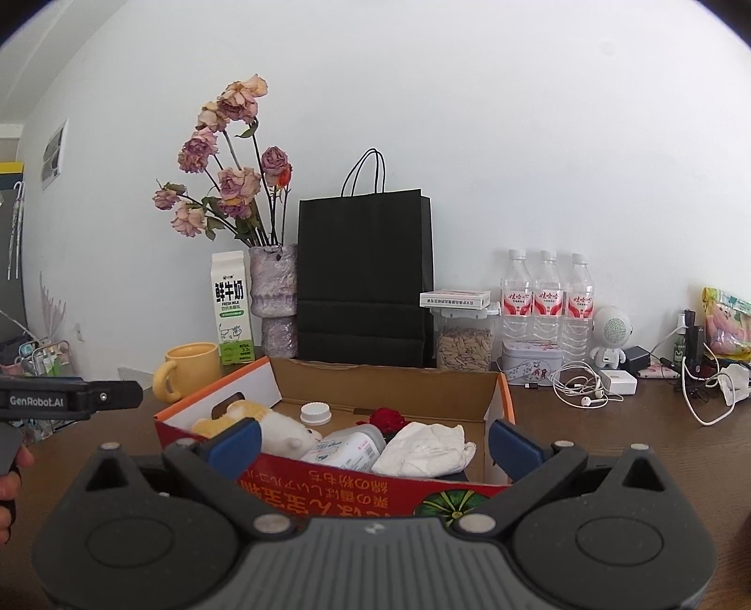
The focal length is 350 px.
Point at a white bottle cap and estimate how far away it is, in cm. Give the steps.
Pixel: (316, 414)
Edge pixels: (300, 414), (331, 414)
Apparent size = 331 - 300 = 31 px
Actual size ≈ 4.1 cm
Distance from the camera = focal length · actual size / apparent size = 350 · 4.1 / 31 = 46.3 cm
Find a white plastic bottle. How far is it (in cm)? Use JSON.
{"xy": [345, 452], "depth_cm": 27.3}
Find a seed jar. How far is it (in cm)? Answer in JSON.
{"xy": [465, 343], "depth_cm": 58.4}
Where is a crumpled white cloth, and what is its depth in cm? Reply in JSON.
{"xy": [427, 448], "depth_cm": 27.7}
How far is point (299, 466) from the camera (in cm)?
23.9
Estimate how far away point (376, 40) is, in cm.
59.2
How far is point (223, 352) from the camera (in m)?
0.681
